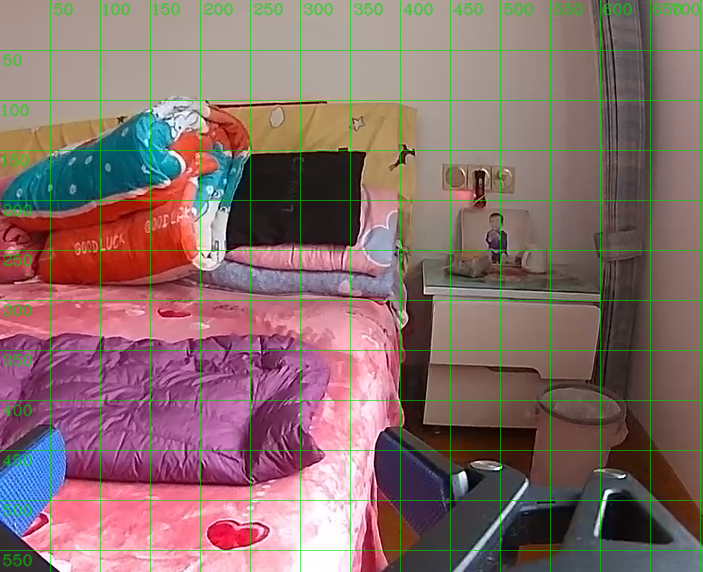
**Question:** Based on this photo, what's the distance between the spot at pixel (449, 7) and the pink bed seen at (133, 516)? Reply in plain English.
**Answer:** Taking depth into account, the spot at pixel (449, 7) and the pink bed seen at (133, 516) are 1.66 meters apart.

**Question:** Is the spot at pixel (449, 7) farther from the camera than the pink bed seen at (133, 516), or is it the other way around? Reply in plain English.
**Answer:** Of the spot at pixel (449, 7) and the pink bed seen at (133, 516), the one farther from the camera is the spot at pixel (449, 7).

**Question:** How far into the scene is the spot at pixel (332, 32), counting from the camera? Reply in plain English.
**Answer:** The spot at pixel (332, 32) sits 1.66 meters from the camera.

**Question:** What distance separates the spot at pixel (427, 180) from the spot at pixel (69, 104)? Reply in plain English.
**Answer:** Measured in 3D, the distance from the spot at pixel (427, 180) to the spot at pixel (69, 104) is 1.30 meters.

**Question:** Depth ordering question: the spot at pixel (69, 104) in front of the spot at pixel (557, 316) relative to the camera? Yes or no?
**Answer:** no

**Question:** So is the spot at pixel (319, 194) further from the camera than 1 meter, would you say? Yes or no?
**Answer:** yes

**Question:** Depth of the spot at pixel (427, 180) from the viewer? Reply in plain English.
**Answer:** From the viewpoint of this photo, the spot at pixel (427, 180) is 1.72 meters away.

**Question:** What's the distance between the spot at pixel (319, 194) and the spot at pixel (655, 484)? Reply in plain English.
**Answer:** Straight-line distance, the spot at pixel (319, 194) to the spot at pixel (655, 484): 1.19 meters.

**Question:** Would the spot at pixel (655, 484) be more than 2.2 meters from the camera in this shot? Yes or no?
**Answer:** no

